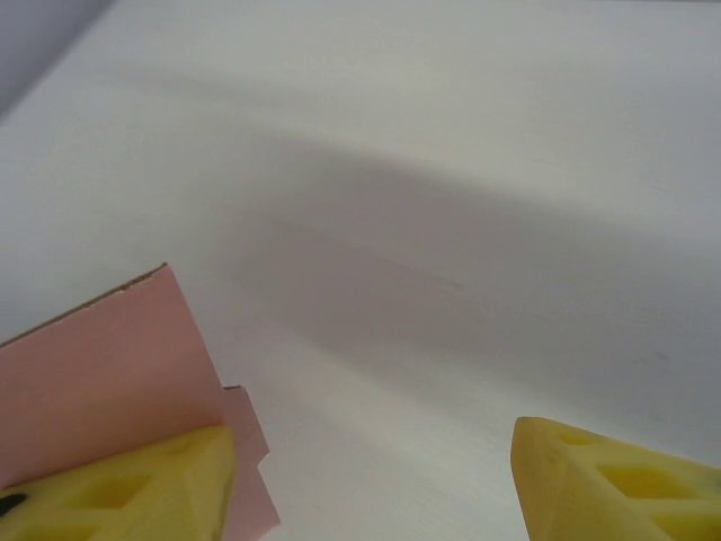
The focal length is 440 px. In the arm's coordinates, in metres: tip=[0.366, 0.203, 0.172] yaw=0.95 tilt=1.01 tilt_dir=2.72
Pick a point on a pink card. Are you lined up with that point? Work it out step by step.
Pink card: at (116, 377)
Going straight down, the gripper lands at: (458, 486)
Error right in the picture ≈ -0.038 m
Error up in the picture ≈ 0.006 m
Picture right, in the arm's axes = (cos(yaw), sin(yaw)) = (cos(0.95), sin(0.95)) = (0.582, 0.813)
Picture up, in the arm's axes = (-sin(yaw), cos(yaw)) = (-0.813, 0.582)
Move = error right · picture right + error up · picture up = -0.038 · (0.582, 0.813) + 0.006 · (-0.813, 0.582) = (-0.027, -0.027) m
New position = tip + move = (0.366, 0.203) + (-0.027, -0.027) = (0.339, 0.176) m
Distance to move = √((-0.027)² + (-0.027)²) = 0.038 m
Lined up (within 0.02 m)? 0.038 ≥ 0.02, so no
